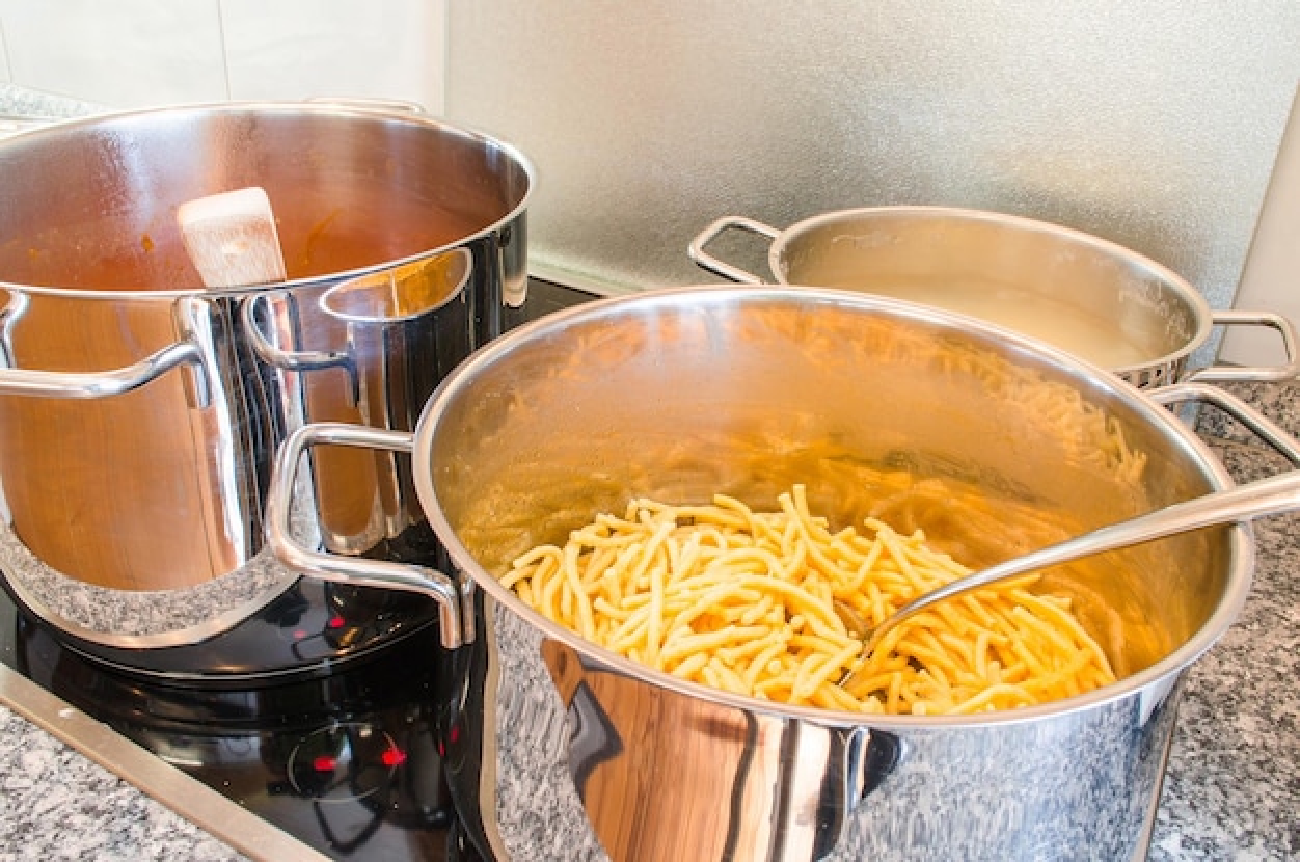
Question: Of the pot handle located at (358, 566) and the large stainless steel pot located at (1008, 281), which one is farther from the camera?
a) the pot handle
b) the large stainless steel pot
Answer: b)

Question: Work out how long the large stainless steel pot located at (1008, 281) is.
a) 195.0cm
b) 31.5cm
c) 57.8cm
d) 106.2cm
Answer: b)

